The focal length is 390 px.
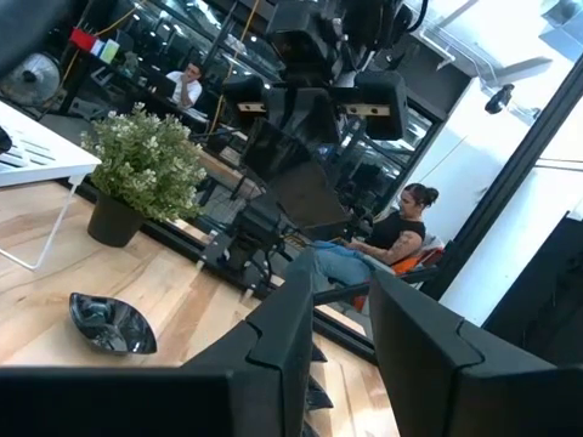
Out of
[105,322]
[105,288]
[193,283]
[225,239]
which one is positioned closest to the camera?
[105,322]

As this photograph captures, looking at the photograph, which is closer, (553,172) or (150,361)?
(150,361)

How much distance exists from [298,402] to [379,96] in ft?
1.008

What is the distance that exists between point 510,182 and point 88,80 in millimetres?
4008

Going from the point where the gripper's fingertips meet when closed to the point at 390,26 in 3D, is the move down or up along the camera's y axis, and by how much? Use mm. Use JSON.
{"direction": "up", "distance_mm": 211}

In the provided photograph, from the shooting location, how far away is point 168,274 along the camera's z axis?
0.662m

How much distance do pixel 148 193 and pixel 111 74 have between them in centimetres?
374.4

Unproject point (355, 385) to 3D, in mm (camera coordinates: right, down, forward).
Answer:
(109, 285, 664)

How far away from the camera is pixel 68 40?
146.50 inches

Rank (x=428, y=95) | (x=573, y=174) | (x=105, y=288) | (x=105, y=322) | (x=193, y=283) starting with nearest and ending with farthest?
1. (x=105, y=322)
2. (x=105, y=288)
3. (x=193, y=283)
4. (x=573, y=174)
5. (x=428, y=95)

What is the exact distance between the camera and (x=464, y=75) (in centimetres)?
391.4

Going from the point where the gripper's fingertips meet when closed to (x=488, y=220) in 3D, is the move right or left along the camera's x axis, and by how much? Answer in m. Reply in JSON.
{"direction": "right", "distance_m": 0.363}

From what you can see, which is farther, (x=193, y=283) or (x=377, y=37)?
(x=193, y=283)

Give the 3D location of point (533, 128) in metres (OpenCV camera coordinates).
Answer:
(0.457, -0.171, 0.721)

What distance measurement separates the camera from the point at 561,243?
100.96 inches

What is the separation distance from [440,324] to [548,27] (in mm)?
3342

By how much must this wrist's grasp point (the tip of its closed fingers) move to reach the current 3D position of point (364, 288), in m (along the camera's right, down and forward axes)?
(0.129, 0.116, 0.652)

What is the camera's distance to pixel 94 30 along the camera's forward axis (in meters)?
3.720

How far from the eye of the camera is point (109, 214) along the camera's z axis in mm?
609

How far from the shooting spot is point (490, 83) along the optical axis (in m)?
3.784

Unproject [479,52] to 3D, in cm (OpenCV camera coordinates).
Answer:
(184.0, -162.6, 377.8)

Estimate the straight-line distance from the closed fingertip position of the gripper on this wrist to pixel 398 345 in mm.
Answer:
29

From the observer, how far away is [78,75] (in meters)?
3.744

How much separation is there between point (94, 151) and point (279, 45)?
348 mm

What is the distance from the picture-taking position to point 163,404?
1.43 inches

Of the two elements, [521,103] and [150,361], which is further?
[521,103]

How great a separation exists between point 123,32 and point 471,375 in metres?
4.400
